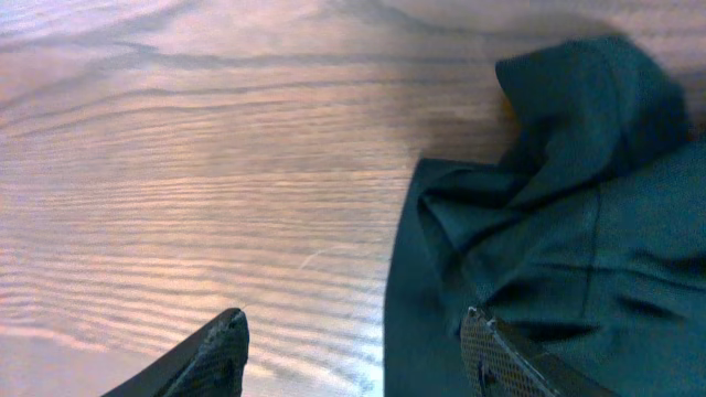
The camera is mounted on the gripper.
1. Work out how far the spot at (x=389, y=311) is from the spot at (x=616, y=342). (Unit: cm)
11.7 centimeters
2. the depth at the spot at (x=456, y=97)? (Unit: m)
0.210 meters
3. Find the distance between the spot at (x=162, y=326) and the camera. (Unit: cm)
28.1 centimeters
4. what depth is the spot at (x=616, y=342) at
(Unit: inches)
7.0 inches
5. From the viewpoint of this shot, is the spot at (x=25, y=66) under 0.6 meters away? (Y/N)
Y
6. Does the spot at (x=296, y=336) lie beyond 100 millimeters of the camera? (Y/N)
Y
